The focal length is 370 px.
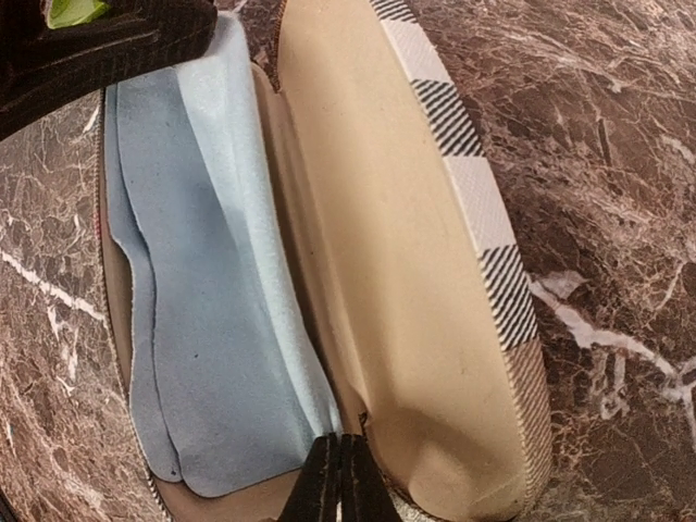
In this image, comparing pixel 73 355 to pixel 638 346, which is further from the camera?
pixel 73 355

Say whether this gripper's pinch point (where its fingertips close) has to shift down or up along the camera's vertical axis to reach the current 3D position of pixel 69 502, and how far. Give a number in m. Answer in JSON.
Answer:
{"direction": "down", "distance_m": 0.093}

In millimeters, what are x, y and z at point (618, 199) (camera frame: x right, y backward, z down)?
(88, -93, -19)

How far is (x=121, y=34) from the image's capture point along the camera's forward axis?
0.066 m

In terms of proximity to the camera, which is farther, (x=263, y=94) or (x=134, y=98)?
(x=263, y=94)

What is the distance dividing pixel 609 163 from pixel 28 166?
30.9 cm

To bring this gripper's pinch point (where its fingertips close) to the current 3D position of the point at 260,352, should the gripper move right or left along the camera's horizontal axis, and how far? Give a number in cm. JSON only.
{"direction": "left", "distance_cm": 2.0}

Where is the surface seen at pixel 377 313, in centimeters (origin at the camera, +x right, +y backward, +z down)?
(1.0, -8.9, 1.2)

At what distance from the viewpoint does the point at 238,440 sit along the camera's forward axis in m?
0.085

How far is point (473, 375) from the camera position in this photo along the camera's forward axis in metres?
0.062

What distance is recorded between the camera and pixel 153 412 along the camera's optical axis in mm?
77

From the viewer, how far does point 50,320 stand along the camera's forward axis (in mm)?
160

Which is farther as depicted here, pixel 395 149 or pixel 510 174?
pixel 510 174

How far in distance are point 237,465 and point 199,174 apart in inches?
3.03

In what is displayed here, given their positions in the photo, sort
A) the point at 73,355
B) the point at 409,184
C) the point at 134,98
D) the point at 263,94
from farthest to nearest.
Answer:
the point at 73,355
the point at 263,94
the point at 134,98
the point at 409,184

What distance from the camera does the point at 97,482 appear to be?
0.143 meters

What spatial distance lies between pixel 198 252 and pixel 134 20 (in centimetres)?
6.1

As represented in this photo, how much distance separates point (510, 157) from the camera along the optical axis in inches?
4.10

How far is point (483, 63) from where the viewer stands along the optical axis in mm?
109

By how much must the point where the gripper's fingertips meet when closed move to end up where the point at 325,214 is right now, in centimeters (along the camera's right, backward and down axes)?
(-0.4, -0.7, -6.5)

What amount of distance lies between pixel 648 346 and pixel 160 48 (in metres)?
0.161

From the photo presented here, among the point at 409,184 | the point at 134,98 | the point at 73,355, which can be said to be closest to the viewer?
the point at 409,184

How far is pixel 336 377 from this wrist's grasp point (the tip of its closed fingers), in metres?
0.021

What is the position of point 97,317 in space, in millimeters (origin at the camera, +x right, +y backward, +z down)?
(-112, -148, 26)

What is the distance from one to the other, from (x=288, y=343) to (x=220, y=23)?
8.6cm

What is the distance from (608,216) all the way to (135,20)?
0.459 ft

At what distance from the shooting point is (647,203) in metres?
0.089
